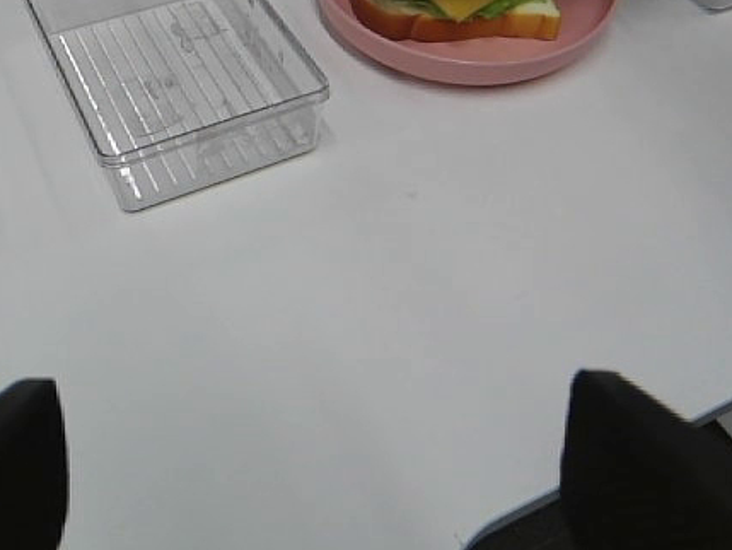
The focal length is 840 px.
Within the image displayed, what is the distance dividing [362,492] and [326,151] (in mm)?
210

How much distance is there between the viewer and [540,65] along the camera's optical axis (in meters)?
0.527

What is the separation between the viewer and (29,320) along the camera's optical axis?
0.416 meters

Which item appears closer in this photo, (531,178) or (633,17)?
(531,178)

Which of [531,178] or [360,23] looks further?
[360,23]

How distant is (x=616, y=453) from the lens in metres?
0.107

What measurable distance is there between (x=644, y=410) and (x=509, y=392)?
1.011 feet

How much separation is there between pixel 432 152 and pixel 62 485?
408 mm

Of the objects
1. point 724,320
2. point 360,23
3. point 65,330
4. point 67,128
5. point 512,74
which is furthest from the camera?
point 360,23

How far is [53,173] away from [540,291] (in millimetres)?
279

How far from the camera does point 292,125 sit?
0.474 meters

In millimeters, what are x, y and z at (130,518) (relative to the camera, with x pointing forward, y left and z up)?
(362, 100, -103)

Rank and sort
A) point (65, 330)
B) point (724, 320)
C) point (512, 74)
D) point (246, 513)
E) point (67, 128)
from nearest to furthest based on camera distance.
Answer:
1. point (246, 513)
2. point (65, 330)
3. point (724, 320)
4. point (67, 128)
5. point (512, 74)

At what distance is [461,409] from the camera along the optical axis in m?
0.404

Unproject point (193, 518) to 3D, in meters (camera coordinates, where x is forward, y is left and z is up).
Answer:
(0.364, 0.073, -0.103)

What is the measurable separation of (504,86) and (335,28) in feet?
0.403

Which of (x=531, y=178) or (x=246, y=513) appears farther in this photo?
(x=531, y=178)

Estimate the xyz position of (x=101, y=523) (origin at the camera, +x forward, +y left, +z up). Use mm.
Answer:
(360, 112, -104)

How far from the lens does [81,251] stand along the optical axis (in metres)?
0.443

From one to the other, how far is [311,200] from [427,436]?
15.2cm

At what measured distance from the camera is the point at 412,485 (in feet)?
1.248

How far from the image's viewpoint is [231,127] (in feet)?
1.456

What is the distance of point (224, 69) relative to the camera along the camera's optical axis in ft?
1.758
